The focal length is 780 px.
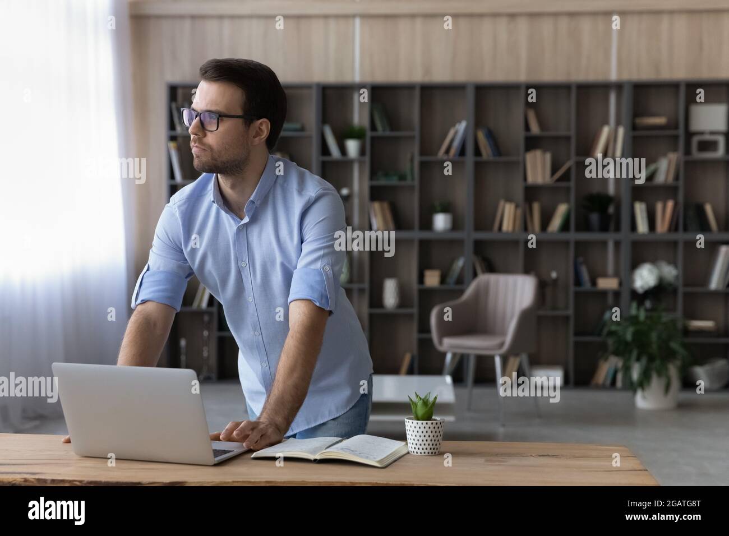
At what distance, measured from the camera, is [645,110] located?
21.2 feet

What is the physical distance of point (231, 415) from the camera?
5281 mm

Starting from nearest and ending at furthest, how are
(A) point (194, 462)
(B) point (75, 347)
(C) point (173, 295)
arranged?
(A) point (194, 462)
(C) point (173, 295)
(B) point (75, 347)

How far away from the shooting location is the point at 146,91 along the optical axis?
22.4 feet

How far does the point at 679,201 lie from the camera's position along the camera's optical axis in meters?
6.16

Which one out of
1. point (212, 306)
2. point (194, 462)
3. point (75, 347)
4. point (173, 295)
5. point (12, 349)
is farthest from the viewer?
point (212, 306)

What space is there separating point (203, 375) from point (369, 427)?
231 cm

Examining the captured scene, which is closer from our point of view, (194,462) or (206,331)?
(194,462)

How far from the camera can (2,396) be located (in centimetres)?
468

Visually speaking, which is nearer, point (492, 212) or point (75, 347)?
point (75, 347)

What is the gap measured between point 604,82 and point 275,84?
5.00 meters

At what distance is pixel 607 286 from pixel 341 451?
17.0ft

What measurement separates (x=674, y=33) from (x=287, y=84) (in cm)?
319

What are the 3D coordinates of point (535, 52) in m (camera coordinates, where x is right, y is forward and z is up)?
(1.43, 6.52, 1.80)

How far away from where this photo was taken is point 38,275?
16.4 ft

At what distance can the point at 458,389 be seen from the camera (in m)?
6.36

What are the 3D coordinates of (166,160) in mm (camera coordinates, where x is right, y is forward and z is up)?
(-1650, 6531, 896)

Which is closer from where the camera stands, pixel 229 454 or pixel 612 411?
pixel 229 454

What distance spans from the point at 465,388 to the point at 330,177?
2110 millimetres

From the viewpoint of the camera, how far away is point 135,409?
1428mm

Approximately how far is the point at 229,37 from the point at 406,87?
160cm

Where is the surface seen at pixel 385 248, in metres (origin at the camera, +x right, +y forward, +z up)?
(0.18, 6.66, 0.16)

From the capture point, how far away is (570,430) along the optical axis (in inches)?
193
